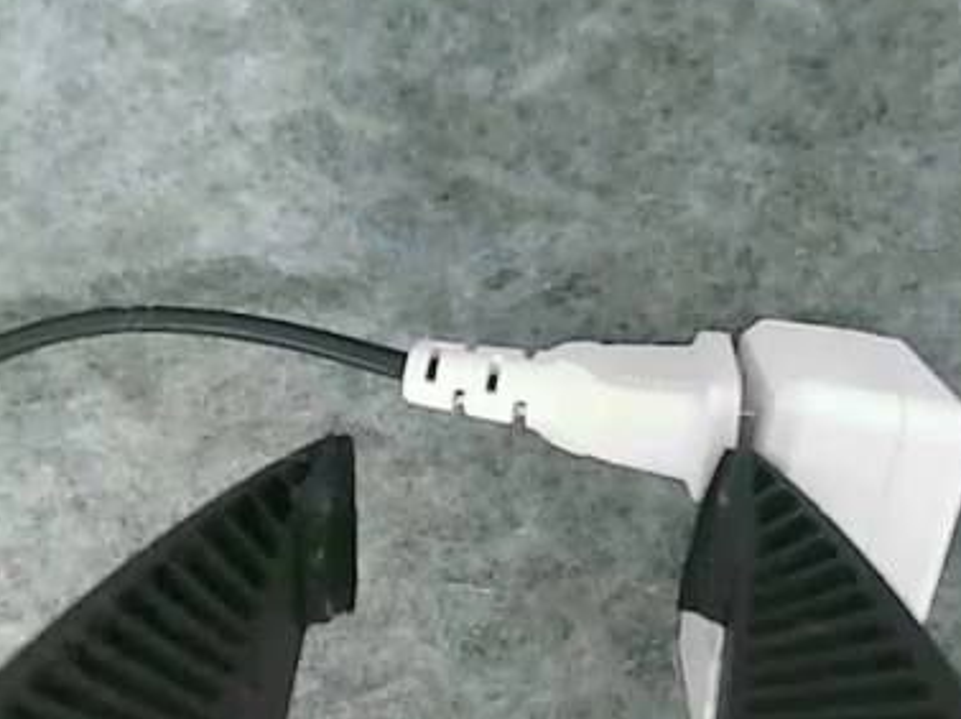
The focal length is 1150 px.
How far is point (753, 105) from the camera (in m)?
0.14
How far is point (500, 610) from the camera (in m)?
0.16
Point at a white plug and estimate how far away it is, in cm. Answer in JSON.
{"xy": [595, 399], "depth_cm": 12.7}
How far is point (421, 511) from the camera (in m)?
0.15
